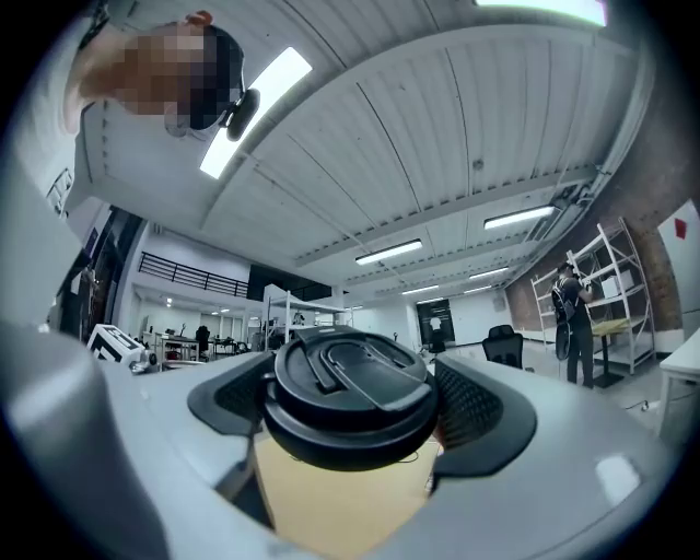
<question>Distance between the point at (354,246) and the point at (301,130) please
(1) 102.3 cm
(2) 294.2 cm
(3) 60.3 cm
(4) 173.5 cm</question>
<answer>4</answer>
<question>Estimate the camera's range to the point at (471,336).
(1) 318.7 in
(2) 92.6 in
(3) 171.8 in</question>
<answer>3</answer>
